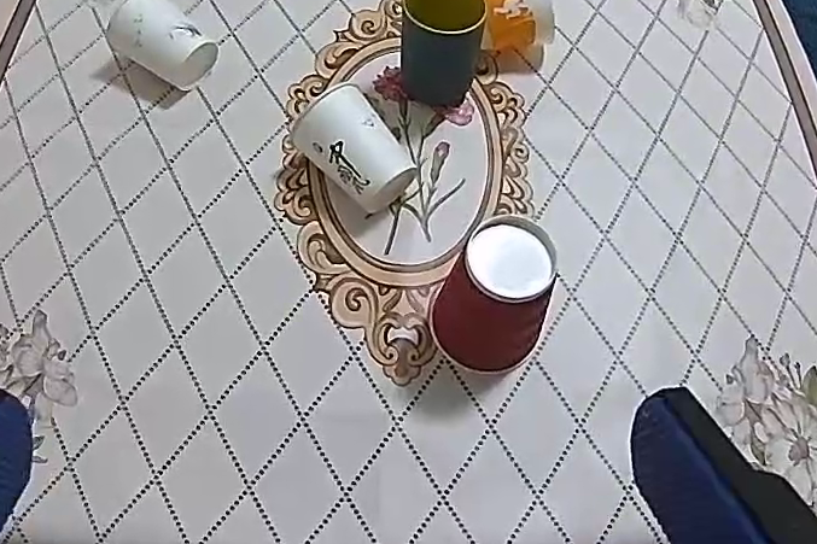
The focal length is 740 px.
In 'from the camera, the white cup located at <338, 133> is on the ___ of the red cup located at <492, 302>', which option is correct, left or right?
Left.
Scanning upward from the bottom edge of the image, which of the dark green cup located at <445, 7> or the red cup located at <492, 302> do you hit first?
The red cup.
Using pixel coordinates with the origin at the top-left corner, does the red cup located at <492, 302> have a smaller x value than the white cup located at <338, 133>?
No.
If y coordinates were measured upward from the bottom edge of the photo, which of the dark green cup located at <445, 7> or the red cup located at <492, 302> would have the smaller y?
The red cup.
